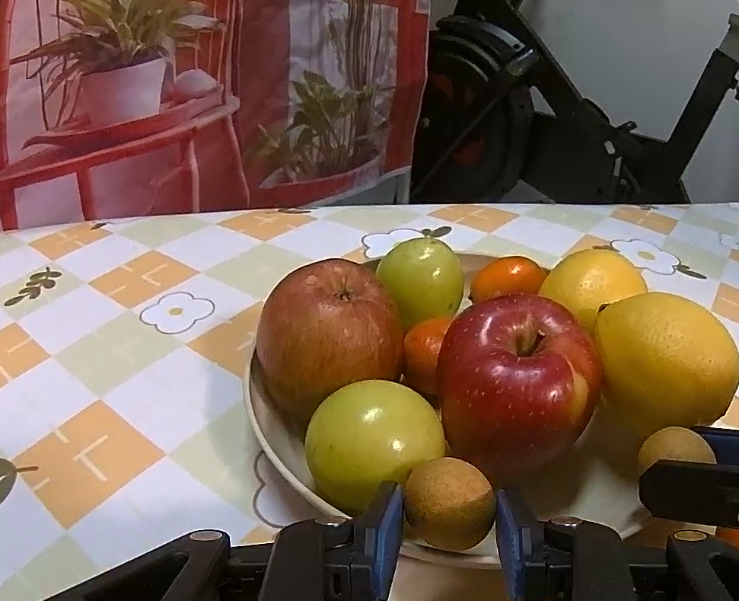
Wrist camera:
The spot at (349, 114) is less than 700 millimetres from camera, true? True or false?
Answer: False.
Find the depth of the spot at (371, 189). I need it in millimetres.
Answer: About 1274 millimetres.
Give the depth of the spot at (675, 267) relative to the camera. I need it in millimetres.
Answer: About 377 millimetres.
Could you tell me how far apart the spot at (653, 40) and the spot at (675, 267) really are? I need it in millimetres.
Answer: About 1115 millimetres.
depth check: the spot at (692, 362) beyond the spot at (653, 40)? True or false?
Answer: False.
How far is the spot at (161, 529) from me, looking through this camera? I need it in millimetres.
Answer: About 191 millimetres.
